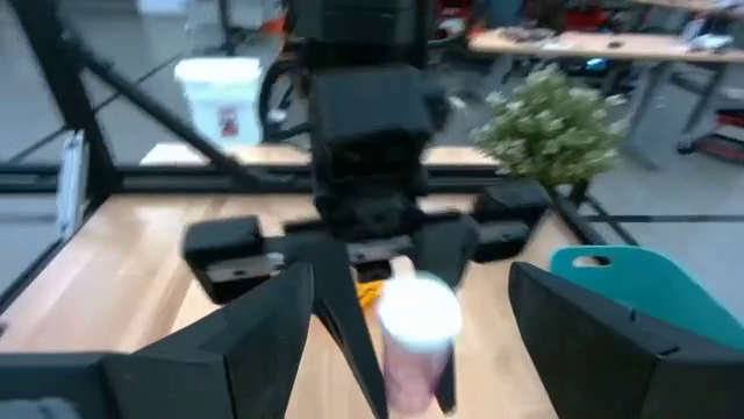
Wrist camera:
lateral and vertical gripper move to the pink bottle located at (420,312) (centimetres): right: 0.5, down: 1.7
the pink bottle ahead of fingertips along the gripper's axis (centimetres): 0.6
